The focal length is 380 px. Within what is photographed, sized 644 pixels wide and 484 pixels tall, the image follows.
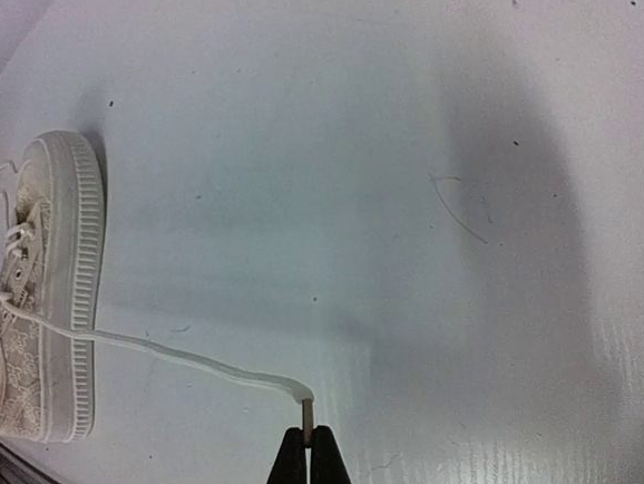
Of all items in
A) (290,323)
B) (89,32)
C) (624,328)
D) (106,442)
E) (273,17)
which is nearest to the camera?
(624,328)

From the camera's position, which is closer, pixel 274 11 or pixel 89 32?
pixel 274 11

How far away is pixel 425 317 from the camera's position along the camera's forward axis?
0.15 meters

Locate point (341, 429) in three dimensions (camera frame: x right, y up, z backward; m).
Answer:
(0.009, -0.083, -0.156)

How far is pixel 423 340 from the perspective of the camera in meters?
0.15

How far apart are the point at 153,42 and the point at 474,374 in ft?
1.05

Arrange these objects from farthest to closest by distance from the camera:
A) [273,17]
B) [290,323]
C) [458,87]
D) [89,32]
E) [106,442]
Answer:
[89,32]
[106,442]
[273,17]
[290,323]
[458,87]

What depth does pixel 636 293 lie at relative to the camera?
110 mm

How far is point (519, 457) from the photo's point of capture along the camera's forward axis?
4.77 inches

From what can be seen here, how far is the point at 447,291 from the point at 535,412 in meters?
0.06

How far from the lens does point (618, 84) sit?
4.70 inches

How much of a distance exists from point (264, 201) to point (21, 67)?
643 mm

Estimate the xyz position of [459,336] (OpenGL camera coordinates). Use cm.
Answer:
(5.4, -3.6, -14.0)

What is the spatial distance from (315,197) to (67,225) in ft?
0.60

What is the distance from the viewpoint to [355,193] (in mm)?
168

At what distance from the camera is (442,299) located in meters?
0.15

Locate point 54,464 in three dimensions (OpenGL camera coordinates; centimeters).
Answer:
(-26.5, -22.1, -27.1)

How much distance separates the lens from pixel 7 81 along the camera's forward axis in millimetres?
523

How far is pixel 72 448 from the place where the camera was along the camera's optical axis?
0.832 ft

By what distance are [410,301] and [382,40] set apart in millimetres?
126

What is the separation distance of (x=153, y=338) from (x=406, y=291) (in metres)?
0.16

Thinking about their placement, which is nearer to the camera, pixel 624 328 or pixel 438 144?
pixel 624 328

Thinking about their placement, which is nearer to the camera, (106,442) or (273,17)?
(273,17)
